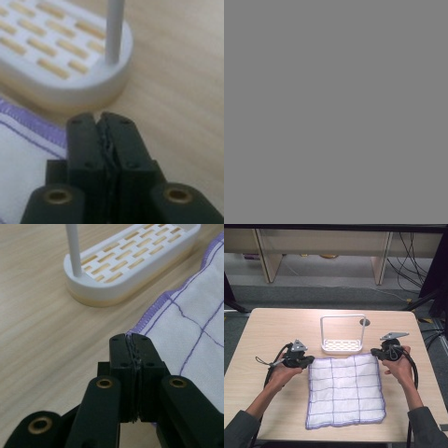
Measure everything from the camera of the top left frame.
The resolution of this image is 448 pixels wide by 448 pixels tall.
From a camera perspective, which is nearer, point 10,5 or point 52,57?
point 52,57

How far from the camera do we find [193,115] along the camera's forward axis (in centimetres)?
19.5

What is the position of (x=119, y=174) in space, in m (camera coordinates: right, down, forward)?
(0.002, 0.015, 0.080)

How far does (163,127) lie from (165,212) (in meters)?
0.125

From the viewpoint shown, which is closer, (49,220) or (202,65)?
(49,220)

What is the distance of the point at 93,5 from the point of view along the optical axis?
23.8 cm

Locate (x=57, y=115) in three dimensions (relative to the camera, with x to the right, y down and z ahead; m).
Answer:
(-0.031, 0.002, 0.188)

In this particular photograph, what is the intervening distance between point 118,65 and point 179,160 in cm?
5.8

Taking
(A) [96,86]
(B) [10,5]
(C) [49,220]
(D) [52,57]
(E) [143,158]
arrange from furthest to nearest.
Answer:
1. (B) [10,5]
2. (D) [52,57]
3. (A) [96,86]
4. (E) [143,158]
5. (C) [49,220]

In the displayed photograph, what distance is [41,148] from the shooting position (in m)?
0.137

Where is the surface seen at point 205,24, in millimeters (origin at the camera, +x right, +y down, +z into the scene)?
(60, -57, 233)

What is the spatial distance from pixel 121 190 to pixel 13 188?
2.80 inches

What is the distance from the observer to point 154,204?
0.069 meters

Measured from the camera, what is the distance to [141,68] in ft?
0.690

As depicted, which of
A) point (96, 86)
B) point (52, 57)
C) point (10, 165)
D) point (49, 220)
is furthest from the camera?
point (52, 57)

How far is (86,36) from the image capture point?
0.672 feet

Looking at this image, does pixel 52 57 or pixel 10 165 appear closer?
pixel 10 165

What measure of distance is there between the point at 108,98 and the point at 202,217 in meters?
0.127

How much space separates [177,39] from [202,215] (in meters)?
0.173

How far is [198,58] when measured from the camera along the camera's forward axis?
217 mm

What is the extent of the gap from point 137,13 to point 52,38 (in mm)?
65

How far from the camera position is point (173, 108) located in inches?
7.73

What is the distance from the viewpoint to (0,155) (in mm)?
135
